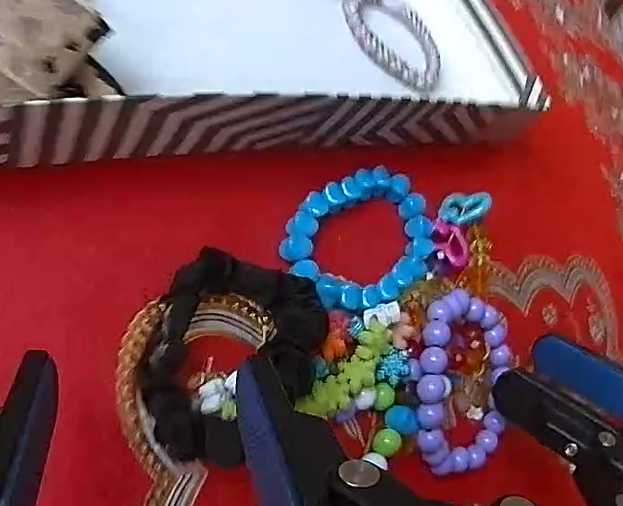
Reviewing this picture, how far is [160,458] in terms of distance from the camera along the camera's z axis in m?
0.146

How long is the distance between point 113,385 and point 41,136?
74mm

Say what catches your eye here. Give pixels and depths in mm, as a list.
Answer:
- black scrunchie (223,344): 168 mm

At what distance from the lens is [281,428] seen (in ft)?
0.314

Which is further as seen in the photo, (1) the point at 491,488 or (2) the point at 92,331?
(1) the point at 491,488

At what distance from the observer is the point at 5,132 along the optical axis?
12.7 centimetres

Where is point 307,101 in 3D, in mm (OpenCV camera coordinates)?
(0, -48, 173)

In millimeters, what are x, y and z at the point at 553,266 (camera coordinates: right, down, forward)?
(130, 8, 275)

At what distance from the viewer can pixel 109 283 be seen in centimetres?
15.6

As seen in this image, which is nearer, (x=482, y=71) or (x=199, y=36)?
(x=199, y=36)

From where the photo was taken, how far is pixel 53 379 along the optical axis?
10.6 centimetres

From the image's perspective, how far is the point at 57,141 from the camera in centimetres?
14.2

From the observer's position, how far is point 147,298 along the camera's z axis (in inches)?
6.32

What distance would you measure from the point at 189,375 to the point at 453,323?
99mm

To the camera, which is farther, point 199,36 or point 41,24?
point 199,36

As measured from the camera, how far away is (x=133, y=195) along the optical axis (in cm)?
17.1

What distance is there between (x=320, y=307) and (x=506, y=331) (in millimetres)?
105
